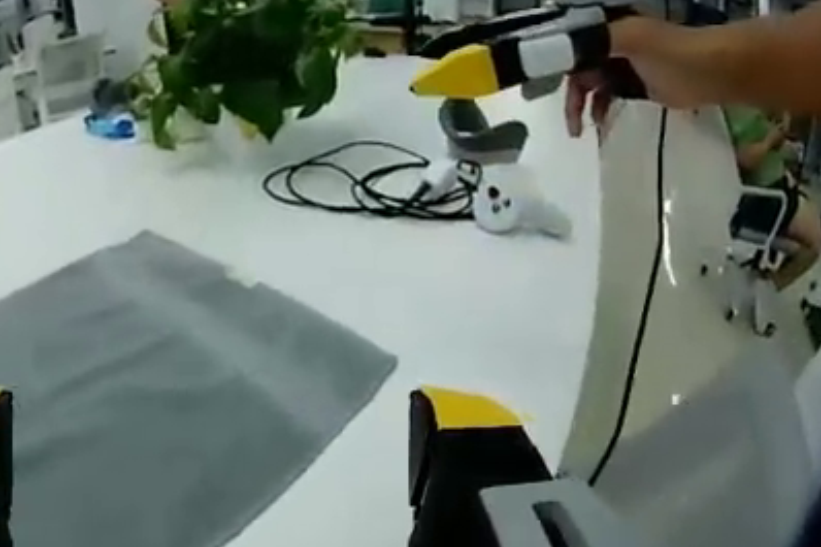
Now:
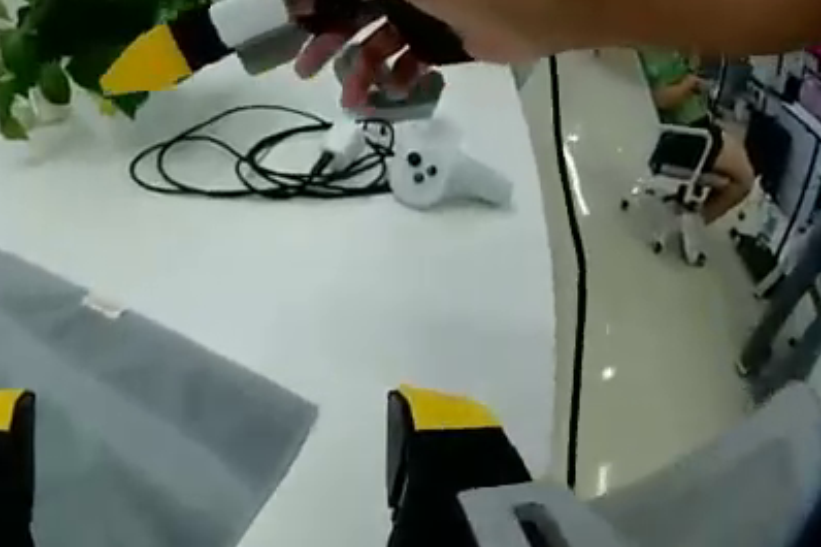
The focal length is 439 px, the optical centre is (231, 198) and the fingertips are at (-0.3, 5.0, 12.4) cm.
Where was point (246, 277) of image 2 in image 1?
[354, 269]
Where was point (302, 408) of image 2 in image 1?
[386, 358]
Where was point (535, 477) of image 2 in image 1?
[555, 475]
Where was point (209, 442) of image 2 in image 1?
[314, 373]
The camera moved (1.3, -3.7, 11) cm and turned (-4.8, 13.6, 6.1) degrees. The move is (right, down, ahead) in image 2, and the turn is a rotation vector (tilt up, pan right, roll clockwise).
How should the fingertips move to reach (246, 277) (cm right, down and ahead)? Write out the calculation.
In image 1: (354, 269)
Lens distortion: small
With the camera's turn undone = (354, 269) rotated by (4.8, -13.6, -6.1) degrees = (251, 222)
Shift in y = 222 - 277 = -55 px
Pixels from centre = 222 - 198 = 24 px
Depth = (focal length × move down - pixels from centre × move ahead) / shift = (439 × (-3.7) - 24 × 11) / (-55) = (-1624.3 - 264) / (-55) = -1888.3 / (-55) = 34.3 cm
Right of the camera = (x - centre x) × depth / focal length = (246 - 231) × 34.3 / 439 = 1.2 cm
Down from the camera = (y - centre y) × depth / focal length = (277 - 198) × 34.3 / 439 = 6.2 cm
Offset = (right, down, depth) - fingertips = (1.2, 6.2, 34.3) - (-0.3, 5.0, 12.4) = (1.5, 1.2, 21.9) cm
Between the fingers? no
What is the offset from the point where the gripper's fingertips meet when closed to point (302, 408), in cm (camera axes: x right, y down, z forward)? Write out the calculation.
In image 1: (386, 358)
Lens distortion: large, but it has little effect on this depth
With the camera's turn undone = (386, 358) rotated by (4.8, -13.6, -6.1) degrees = (286, 299)
Shift in y = 299 - 408 = -109 px
Pixels from centre = 299 - 198 = 101 px
Depth = (focal length × move down - pixels from centre × move ahead) / shift = (439 × (-3.7) - 101 × 11) / (-109) = (-1624.3 - 1111) / (-109) = -2735.3 / (-109) = 25.1 cm
Right of the camera ≈ 4.4 cm
Down from the camera ≈ 13.3 cm
Offset = (right, down, depth) - fingertips = (4.4, 13.3, 25.1) - (-0.3, 5.0, 12.4) = (4.7, 8.3, 12.7) cm
Between the fingers? no
